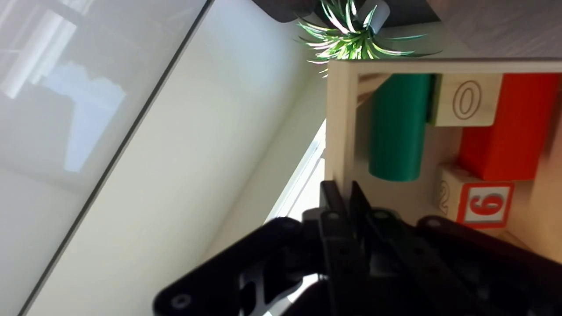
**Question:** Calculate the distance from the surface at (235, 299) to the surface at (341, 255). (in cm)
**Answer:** I'd say 3.3 cm.

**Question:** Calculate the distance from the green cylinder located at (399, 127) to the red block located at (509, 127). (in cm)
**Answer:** I'd say 6.7 cm.

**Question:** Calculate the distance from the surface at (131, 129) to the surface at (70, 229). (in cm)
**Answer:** I'd say 63.9 cm.

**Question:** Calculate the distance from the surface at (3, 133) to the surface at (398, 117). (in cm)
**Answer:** I'd say 195.6 cm.

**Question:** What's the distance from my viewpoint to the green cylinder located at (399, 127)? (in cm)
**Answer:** Close to 17.8 cm.

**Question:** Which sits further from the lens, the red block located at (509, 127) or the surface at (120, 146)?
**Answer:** That would be the surface at (120, 146).

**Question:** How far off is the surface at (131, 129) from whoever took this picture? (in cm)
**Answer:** It's 173.9 cm away.

